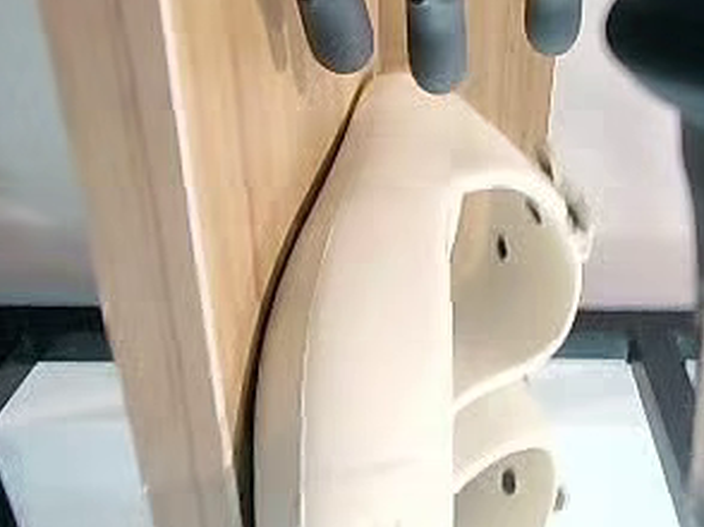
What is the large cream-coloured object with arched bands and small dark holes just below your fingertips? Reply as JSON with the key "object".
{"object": "slipper"}
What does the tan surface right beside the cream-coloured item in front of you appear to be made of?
Light wood
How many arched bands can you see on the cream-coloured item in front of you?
Two bands
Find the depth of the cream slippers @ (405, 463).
10.6 centimetres.
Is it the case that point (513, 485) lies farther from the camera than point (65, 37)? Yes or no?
Yes.
